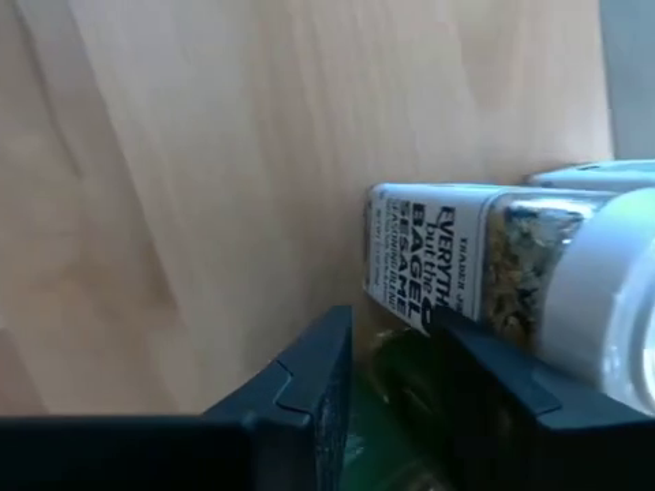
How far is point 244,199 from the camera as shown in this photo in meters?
0.149

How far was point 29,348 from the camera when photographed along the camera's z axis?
0.179 m

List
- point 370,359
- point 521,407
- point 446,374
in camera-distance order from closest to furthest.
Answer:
point 521,407
point 446,374
point 370,359

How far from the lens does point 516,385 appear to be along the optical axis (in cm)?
6.4

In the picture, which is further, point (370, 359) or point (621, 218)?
point (370, 359)

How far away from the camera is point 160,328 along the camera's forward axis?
192 millimetres

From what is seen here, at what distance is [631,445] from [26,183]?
0.644 feet

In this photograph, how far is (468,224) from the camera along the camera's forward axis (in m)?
0.096

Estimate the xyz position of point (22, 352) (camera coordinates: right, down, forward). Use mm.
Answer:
(-119, 42, 178)

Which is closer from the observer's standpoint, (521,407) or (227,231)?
(521,407)

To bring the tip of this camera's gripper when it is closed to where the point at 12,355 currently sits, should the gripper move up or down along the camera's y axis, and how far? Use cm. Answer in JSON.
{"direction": "down", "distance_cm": 2.4}

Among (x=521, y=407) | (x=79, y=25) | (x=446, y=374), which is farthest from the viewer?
(x=79, y=25)

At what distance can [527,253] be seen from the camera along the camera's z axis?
0.079 m

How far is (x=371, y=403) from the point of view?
130 millimetres

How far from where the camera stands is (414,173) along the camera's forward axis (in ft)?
0.541

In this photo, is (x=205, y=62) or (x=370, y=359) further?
(x=370, y=359)

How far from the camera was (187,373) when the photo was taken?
0.198 m

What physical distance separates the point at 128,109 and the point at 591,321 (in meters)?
0.133

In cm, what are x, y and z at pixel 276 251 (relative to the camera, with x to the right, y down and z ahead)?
(-1.7, 0.2, 15.5)

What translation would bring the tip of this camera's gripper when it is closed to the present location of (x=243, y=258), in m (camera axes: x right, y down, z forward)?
(-0.045, -0.015, 0.044)

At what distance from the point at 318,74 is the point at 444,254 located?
0.081 m

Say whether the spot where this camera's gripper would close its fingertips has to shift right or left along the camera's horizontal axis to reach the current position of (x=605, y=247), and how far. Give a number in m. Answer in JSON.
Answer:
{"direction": "right", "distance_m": 0.027}

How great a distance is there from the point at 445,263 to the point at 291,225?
0.216ft

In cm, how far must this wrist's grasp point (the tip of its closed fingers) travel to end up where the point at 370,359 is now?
5.9

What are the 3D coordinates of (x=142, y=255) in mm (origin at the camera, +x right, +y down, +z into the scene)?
(-75, 4, 185)

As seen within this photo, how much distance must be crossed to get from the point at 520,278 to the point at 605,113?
0.493 feet

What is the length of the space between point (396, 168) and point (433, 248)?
6.0cm
